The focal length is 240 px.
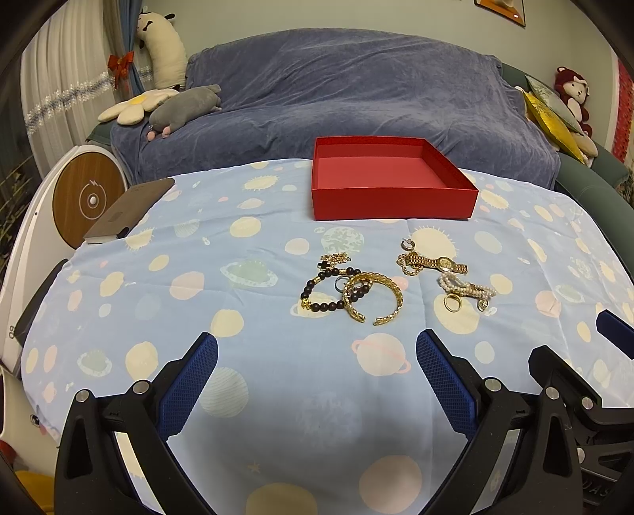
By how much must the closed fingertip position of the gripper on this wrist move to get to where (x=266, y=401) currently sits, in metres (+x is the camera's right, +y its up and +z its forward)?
(-0.041, -0.073, 0.041)

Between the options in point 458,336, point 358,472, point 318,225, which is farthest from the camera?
point 318,225

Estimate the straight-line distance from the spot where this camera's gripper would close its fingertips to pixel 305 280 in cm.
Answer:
13.1

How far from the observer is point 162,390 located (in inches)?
2.47

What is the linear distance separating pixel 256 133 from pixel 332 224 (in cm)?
72.7

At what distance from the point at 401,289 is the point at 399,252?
5.7 cm

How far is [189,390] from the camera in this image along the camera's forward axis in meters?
0.077

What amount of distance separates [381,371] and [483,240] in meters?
0.245

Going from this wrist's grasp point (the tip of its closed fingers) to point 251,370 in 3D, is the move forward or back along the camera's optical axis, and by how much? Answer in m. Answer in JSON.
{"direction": "forward", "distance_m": 0.061}

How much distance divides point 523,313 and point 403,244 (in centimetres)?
17.5

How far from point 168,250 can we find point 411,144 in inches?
19.91

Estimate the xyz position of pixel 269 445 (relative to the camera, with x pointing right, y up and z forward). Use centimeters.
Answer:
(-3.7, -13.4, 14.6)

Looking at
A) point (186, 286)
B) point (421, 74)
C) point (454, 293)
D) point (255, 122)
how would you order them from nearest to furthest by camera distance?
point (454, 293)
point (186, 286)
point (255, 122)
point (421, 74)

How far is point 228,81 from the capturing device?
3.608ft

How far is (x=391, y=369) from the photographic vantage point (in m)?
0.185

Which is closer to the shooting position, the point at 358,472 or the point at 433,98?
the point at 358,472

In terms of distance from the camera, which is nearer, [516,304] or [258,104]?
[516,304]

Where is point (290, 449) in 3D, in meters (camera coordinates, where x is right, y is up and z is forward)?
(-0.021, -0.135, 0.144)

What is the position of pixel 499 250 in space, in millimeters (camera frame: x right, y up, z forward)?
(256, 23, 278)

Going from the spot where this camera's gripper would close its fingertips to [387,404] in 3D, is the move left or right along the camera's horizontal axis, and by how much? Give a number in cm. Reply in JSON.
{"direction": "right", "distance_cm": 5.4}

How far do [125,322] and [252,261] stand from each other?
18.1 cm

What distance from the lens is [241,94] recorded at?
109.8cm

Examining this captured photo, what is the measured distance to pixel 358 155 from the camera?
1.594ft

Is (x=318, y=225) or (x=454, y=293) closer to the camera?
(x=454, y=293)

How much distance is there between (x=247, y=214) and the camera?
13.96 inches

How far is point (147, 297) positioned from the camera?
9.81 inches

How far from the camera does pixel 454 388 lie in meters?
0.070
